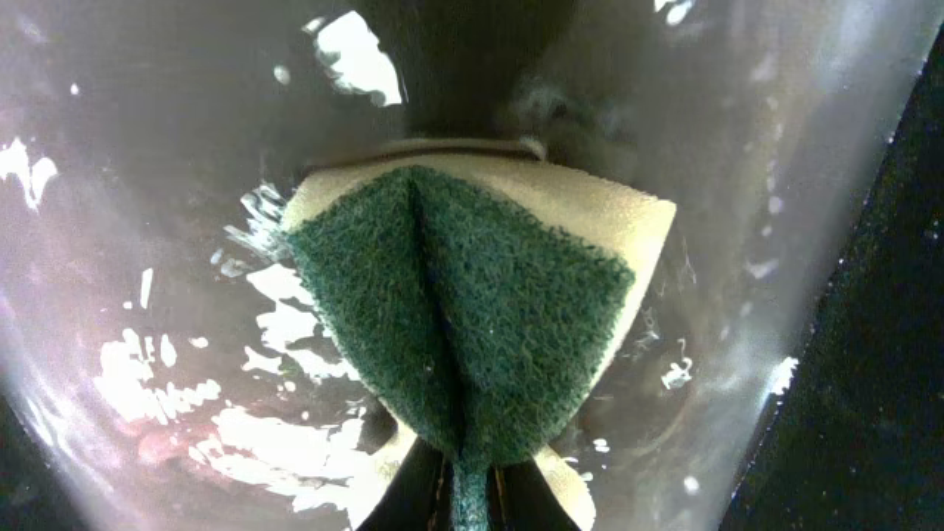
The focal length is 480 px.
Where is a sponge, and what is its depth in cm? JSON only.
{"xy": [477, 257], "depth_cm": 7.2}
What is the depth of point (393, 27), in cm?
7.4
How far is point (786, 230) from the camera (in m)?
0.092
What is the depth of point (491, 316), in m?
0.073
